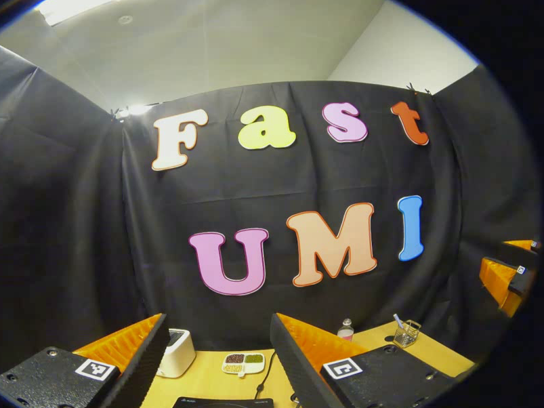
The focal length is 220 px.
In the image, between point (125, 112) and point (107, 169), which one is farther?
point (125, 112)

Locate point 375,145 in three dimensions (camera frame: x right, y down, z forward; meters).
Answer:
(0.453, -0.281, 0.823)

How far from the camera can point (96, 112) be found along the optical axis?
1.968 feet

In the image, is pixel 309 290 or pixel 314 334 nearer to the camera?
pixel 314 334

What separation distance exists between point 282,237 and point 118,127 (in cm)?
93.8

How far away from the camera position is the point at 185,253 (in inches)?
30.39

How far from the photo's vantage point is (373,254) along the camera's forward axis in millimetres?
775

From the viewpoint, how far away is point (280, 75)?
1874 millimetres

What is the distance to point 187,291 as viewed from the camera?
0.76 m

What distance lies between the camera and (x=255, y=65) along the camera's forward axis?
166.5 centimetres

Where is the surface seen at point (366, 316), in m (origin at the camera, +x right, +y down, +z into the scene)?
(0.443, 0.523, 0.760)

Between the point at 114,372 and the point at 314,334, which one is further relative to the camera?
the point at 314,334

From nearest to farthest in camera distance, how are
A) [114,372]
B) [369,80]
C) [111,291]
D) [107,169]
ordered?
[114,372], [111,291], [107,169], [369,80]

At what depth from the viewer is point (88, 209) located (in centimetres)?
53.0

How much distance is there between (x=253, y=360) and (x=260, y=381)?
137 mm

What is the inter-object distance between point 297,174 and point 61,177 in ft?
2.63

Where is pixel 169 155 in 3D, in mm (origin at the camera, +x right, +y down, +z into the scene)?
(-415, -240, 813)

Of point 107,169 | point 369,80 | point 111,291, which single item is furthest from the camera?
point 369,80

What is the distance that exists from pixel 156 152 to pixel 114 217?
0.37 meters

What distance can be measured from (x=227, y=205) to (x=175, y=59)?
1.56 meters

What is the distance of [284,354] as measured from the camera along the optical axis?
0.10m

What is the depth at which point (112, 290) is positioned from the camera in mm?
556

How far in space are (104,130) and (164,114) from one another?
11.62 inches
